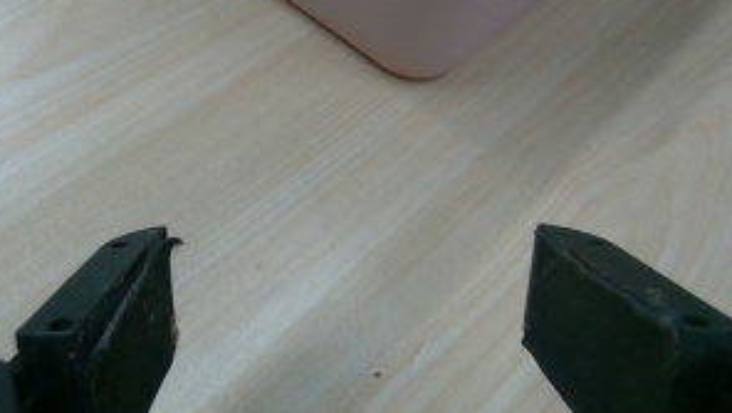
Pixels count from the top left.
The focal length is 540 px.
Where along the depth axis is the spot at 503,35, counting from the camera? [metres]
Maybe 0.217 m.

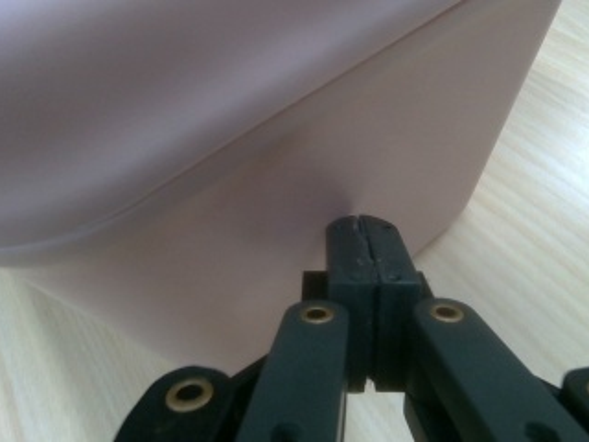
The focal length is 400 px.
Where along the depth axis is the spot at 571,232, counting from the camera? [metres]
Maybe 0.179 m.

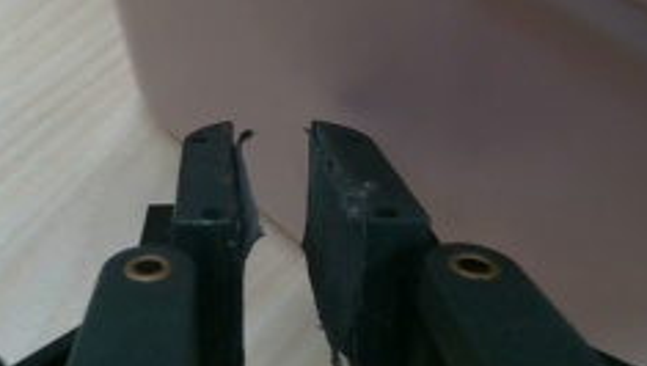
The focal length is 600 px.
Where along the depth axis is the spot at 194,61, counting from the camera? [metres]
Maybe 0.141 m.

